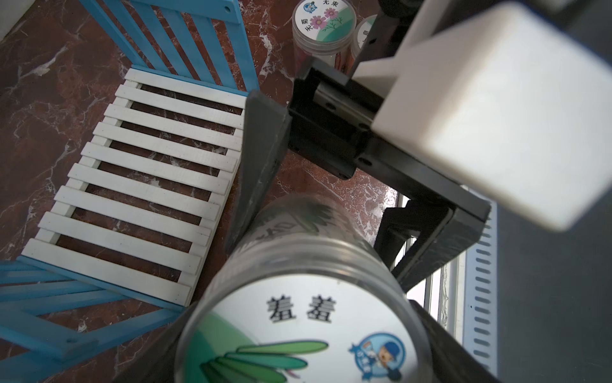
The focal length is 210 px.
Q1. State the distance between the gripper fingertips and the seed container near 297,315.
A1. 1.4 inches from the fingertips.

